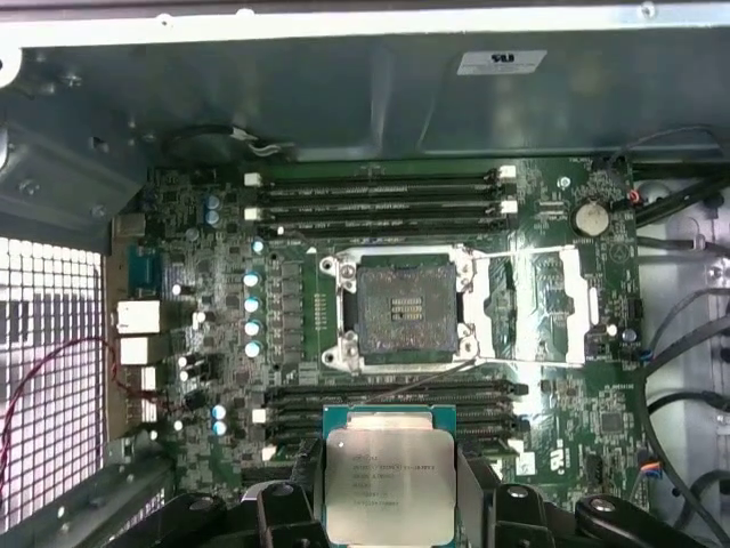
In this image, the depth of the spot at 493,248 is roughly 27.5 centimeters.
In this image, the depth of the cpu at 389,470 is roughly 14.9 centimeters.
The depth offset of the spot at 178,264 relative to the spot at 99,287 is 3.8 centimeters.
The range from the camera to the black socket at 400,307 is 27.1 centimeters.
distance from the cpu at 389,470 to the black socket at 400,307 is roughly 13.1 centimeters
The camera depth at the spot at 152,307 is 24.4 centimeters.
Measured from the camera, the spot at 497,483 is 11.7 centimeters away.
